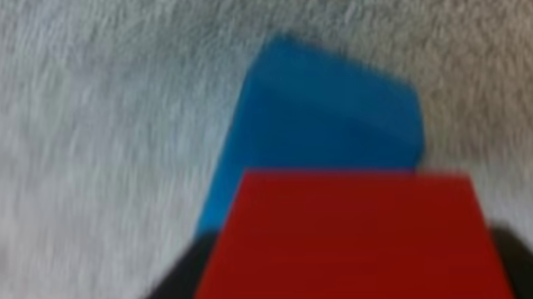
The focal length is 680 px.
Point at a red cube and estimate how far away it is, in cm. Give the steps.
Position in the image: (343, 278)
Endpoints: (204, 277), (504, 277)
Apparent size = 504 - 204 = 300 px
True size ~ 4.2 cm
Distance = focal length * true size / apparent size = 680 * 4.2 / 300 = 9.5 cm
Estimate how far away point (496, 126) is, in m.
0.19
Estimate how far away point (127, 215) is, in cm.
21.3
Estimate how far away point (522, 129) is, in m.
0.19
